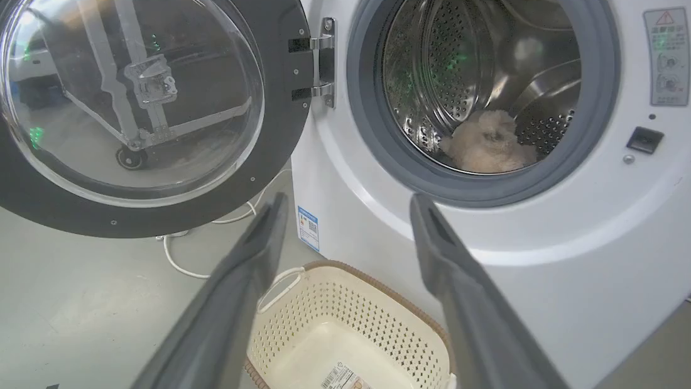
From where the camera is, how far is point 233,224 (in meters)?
0.887

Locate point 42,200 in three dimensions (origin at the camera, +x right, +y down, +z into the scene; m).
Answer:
(-0.384, 0.008, 0.369)

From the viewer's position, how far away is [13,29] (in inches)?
10.72

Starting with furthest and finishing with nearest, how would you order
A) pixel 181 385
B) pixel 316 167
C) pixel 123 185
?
pixel 316 167 > pixel 123 185 > pixel 181 385

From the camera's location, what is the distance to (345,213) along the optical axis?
0.613m

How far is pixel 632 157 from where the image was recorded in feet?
0.952

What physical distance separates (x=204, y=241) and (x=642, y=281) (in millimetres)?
871

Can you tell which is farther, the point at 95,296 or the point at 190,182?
the point at 95,296

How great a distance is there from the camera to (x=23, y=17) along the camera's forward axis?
0.891 feet

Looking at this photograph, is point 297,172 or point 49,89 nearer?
point 49,89

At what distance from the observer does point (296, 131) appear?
0.514 meters

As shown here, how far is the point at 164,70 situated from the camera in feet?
1.099

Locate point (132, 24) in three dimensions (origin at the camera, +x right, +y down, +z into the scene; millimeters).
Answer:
(-225, -180, 307)

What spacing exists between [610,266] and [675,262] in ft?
0.177

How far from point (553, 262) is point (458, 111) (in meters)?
0.503

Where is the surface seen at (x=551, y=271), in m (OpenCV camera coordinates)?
(0.252, 0.094, 0.377)

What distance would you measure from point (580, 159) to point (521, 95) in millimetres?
406

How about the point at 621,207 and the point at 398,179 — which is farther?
the point at 398,179

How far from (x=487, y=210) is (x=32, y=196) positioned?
0.589 metres

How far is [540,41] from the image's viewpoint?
60.3 cm

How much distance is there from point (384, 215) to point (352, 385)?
305 millimetres

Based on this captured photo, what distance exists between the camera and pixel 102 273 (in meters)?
0.737

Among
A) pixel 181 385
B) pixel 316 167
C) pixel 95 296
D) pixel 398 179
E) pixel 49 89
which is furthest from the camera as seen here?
pixel 95 296
